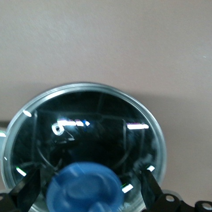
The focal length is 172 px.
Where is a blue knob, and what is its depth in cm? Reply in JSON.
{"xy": [84, 188], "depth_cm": 14.5}
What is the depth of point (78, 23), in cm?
23.0
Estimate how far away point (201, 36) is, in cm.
24.9
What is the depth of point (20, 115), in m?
0.17
